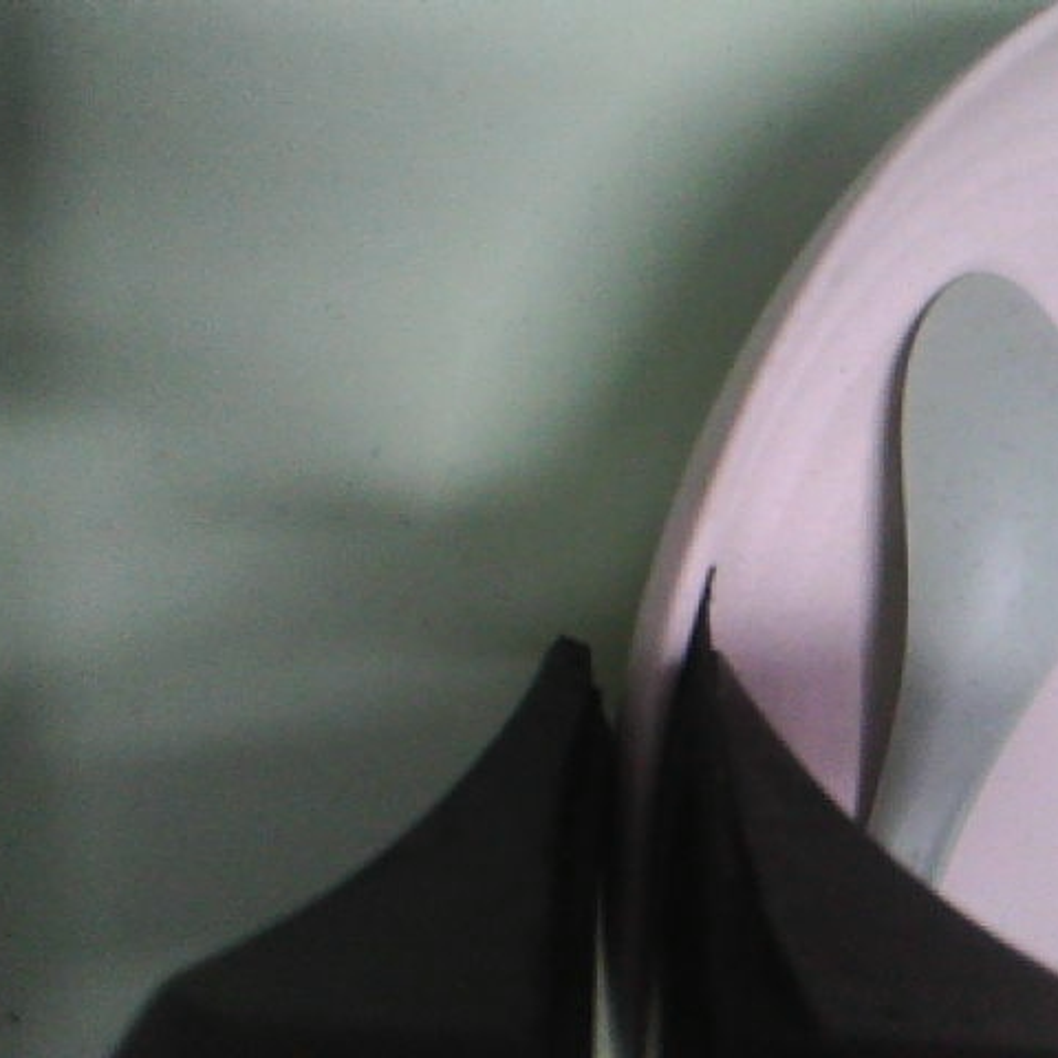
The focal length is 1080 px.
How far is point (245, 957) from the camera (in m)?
0.061
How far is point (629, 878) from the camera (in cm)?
11.0
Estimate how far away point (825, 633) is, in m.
0.152
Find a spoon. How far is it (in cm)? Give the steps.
Position in the image: (1001, 441)
Opposite edges: (977, 787), (1014, 285)
Span in the image = sqrt((1014 - 977)^2 + (787 - 285)^2) = 503 px
Real span ≈ 7.6 cm
Depth = focal length * real span / span in the image = 1080 * 7.6 / 503 = 16.3 cm
